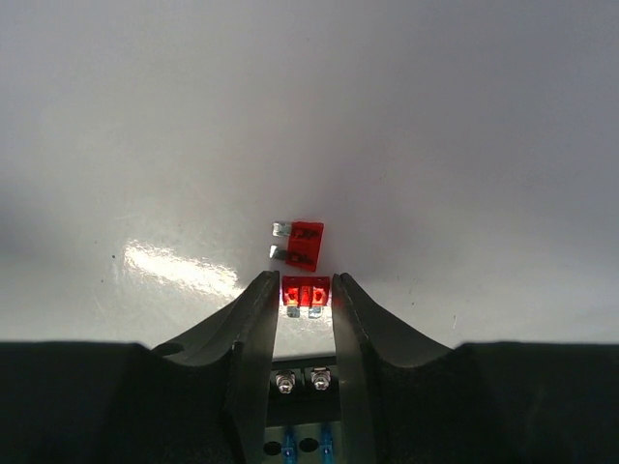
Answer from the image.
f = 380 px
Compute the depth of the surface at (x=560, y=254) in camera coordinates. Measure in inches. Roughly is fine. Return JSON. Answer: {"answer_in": 6}
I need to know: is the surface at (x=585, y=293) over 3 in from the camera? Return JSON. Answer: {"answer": true}
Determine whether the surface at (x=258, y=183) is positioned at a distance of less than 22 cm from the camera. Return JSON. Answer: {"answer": true}
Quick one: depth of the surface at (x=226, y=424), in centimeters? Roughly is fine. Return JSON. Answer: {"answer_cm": 6}
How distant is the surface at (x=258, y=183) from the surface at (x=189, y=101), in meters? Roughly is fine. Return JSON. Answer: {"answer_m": 0.04}
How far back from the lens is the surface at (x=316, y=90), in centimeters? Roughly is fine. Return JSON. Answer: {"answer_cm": 13}
